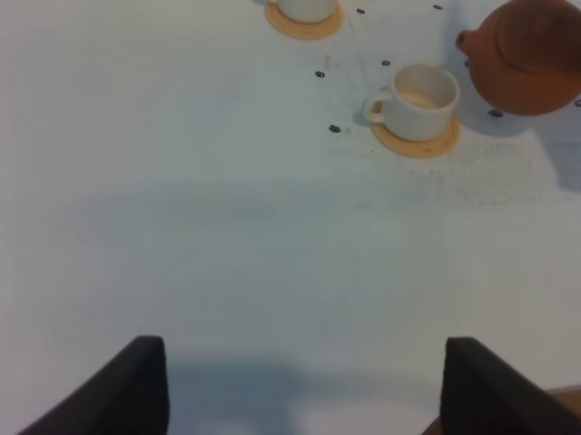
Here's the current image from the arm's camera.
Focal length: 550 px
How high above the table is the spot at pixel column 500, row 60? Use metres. 0.076
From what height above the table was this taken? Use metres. 0.324
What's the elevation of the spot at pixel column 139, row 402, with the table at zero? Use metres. 0.219
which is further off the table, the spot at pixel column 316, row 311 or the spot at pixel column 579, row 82 spot at pixel column 579, row 82
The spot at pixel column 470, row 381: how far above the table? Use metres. 0.224
